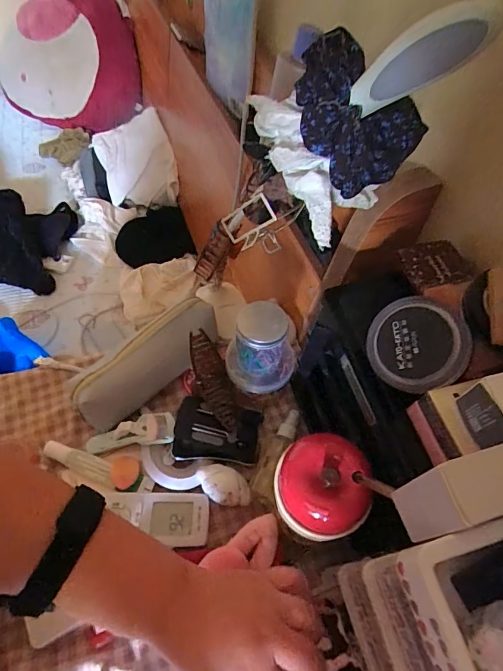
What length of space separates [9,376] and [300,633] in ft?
1.463

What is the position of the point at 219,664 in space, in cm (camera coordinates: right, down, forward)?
(-2.1, 22.2, 27.0)

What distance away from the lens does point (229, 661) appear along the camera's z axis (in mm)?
268

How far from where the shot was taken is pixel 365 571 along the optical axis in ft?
0.954

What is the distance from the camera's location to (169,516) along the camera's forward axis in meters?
0.425

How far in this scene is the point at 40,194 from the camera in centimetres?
129.3

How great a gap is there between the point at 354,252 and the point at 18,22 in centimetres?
160.2

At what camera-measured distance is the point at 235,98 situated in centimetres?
72.0

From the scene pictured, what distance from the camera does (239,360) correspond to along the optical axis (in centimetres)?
46.7

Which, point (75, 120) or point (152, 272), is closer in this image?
point (152, 272)

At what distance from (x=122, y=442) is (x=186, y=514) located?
109 mm

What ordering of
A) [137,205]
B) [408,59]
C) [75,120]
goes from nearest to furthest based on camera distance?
[408,59], [137,205], [75,120]

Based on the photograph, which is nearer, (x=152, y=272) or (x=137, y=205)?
(x=152, y=272)

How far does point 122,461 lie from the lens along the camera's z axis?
0.460 meters

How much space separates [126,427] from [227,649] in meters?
0.247

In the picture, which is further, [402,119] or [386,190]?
[386,190]

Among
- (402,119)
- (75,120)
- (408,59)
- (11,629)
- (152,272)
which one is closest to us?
(408,59)

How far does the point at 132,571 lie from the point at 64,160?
1397 millimetres

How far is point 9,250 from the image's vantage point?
106.9 cm

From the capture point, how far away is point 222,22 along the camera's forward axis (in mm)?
766

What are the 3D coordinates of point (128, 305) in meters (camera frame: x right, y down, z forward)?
(-0.289, -0.071, 0.942)

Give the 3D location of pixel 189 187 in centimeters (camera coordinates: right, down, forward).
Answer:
(-17.3, -41.5, 112.6)

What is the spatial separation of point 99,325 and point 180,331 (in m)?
0.523
